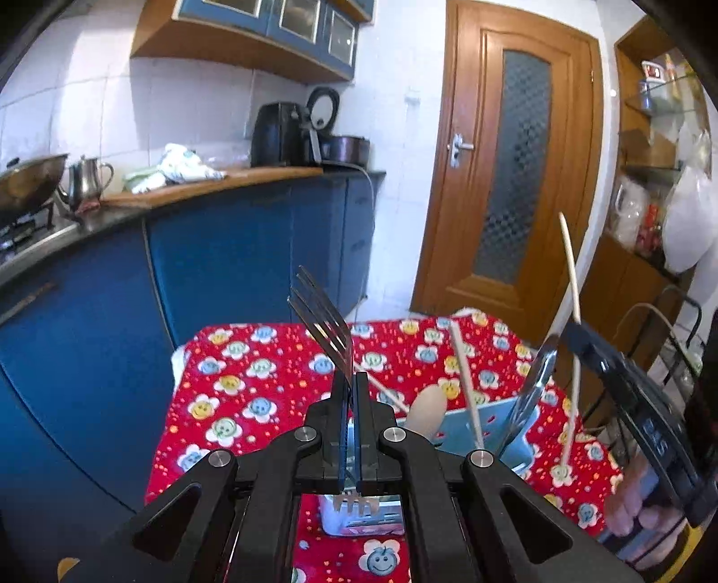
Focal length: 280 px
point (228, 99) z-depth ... 85.7 centimeters
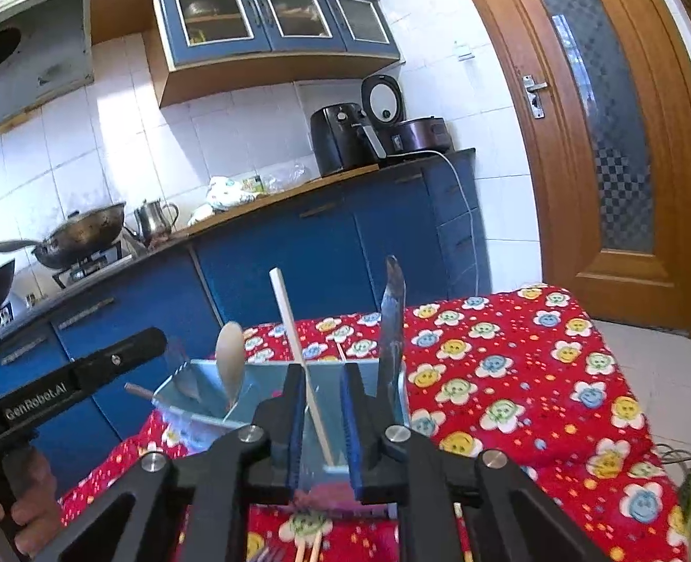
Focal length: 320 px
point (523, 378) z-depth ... 26.9 centimeters
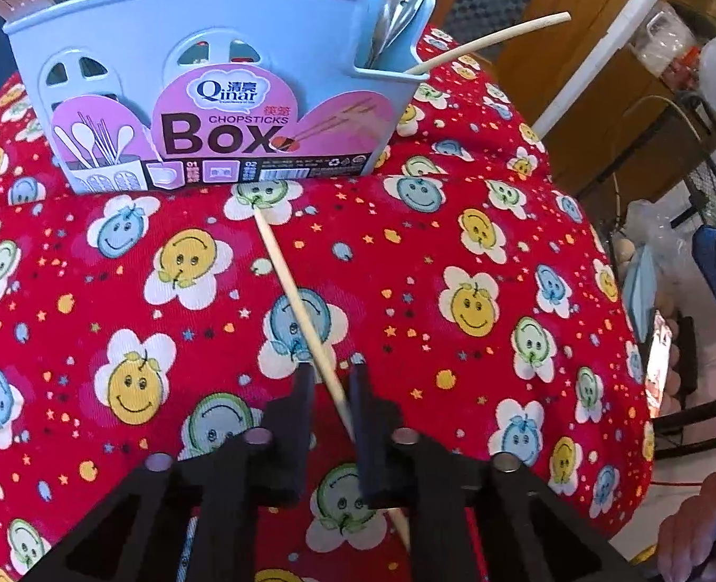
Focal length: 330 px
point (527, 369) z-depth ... 15.4 centimeters
